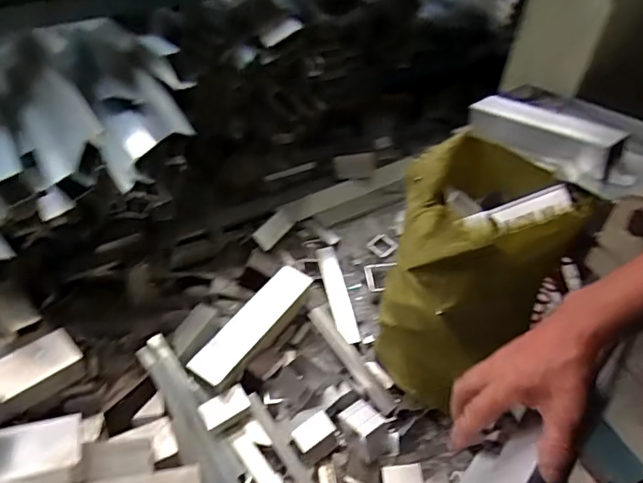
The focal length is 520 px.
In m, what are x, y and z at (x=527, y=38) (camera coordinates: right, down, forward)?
(0.484, -0.476, 1.227)

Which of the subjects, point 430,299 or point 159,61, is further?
point 159,61

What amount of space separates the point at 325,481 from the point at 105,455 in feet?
1.712

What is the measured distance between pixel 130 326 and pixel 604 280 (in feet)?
4.501

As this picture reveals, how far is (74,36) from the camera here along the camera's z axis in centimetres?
157.0

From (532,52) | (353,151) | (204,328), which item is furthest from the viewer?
(353,151)

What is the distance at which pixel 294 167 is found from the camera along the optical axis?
214.8cm

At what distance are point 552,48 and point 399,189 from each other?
3.218 ft

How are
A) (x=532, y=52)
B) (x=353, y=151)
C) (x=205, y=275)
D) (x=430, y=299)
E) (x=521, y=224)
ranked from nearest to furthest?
(x=521, y=224)
(x=430, y=299)
(x=532, y=52)
(x=205, y=275)
(x=353, y=151)

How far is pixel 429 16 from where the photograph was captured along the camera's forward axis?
2.216 meters

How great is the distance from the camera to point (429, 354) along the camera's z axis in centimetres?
123.2

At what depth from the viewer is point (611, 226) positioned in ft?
3.040

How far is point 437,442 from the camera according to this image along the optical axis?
137.2 cm

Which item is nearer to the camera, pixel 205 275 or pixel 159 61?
pixel 159 61

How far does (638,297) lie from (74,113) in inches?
47.00

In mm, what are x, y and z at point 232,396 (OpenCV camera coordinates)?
(-232, 400, 1351)

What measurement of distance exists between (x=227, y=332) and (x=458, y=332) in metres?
0.664

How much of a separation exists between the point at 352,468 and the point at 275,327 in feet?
1.422

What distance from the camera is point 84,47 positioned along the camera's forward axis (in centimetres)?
140.9

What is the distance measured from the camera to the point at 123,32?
1451 mm

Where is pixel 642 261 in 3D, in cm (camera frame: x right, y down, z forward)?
(27.9, 1.8, 45.3)

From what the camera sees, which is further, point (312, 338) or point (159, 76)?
point (312, 338)

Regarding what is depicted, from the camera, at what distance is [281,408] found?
138.6 cm
